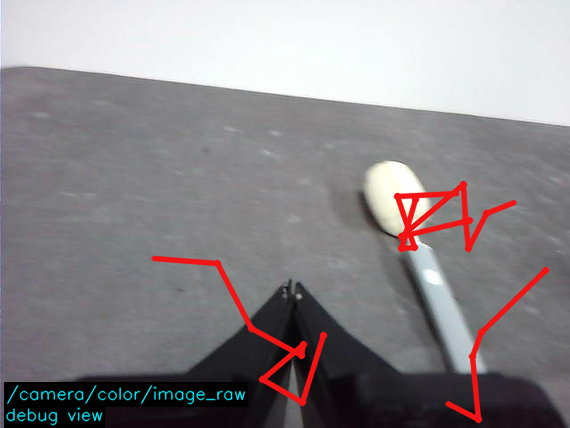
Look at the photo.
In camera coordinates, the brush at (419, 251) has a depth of thirty-four centimetres.
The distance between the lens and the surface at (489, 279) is thirty-six centimetres.
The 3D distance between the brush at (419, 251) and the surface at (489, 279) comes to seven centimetres.
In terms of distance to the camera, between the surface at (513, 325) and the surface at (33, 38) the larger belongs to the surface at (33, 38).
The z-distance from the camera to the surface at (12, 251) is thirty centimetres.
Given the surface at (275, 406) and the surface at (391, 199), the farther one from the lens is the surface at (391, 199).
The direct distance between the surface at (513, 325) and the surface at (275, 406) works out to twenty-eight centimetres.
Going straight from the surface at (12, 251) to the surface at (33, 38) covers forty-eight centimetres.
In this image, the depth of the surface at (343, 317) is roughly twenty-nine centimetres.
